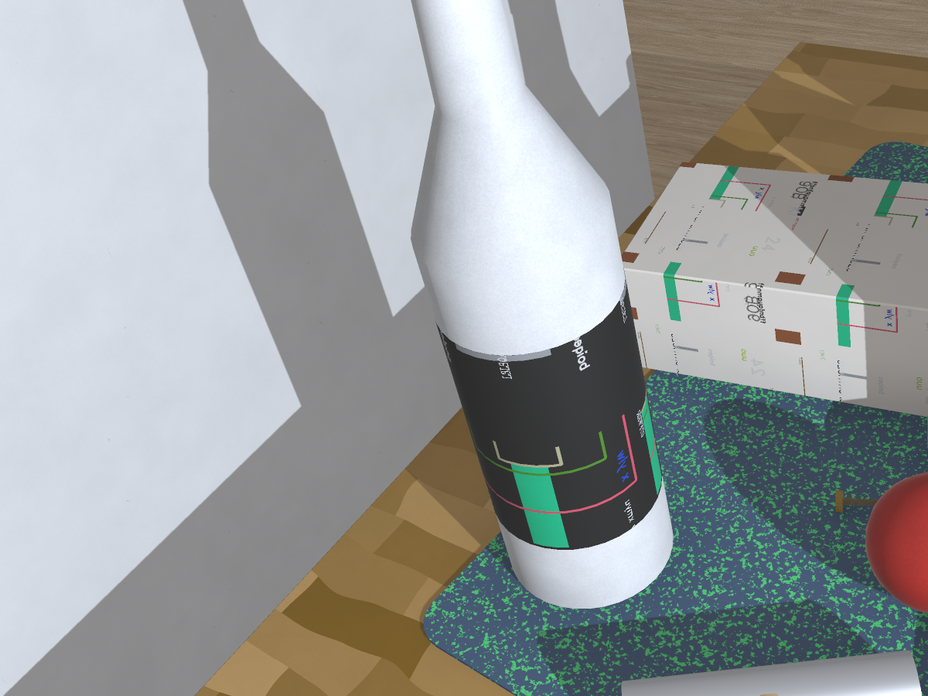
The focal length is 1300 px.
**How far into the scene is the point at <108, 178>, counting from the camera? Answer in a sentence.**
The picture puts the point at <108, 178> at a depth of 66.3 cm.

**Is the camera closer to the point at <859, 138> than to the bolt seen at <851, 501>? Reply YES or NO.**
NO

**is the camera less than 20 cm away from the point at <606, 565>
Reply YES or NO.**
NO

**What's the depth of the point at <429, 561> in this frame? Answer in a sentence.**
The point at <429, 561> is at a depth of 61.6 cm.

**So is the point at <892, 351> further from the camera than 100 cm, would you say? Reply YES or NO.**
NO

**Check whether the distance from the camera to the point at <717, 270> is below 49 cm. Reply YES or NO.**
NO

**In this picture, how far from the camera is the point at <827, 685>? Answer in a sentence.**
The distance from the camera to the point at <827, 685> is 48.6 cm.

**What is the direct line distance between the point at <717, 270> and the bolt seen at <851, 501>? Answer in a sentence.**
Between the point at <717, 270> and the bolt seen at <851, 501>, the distance is 12.6 cm.

